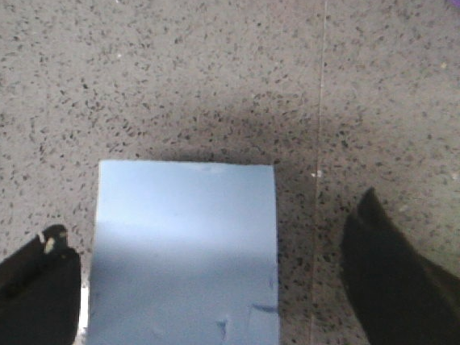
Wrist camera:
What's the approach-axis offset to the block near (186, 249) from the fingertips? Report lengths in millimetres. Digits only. 10
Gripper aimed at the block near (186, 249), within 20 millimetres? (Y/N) Y
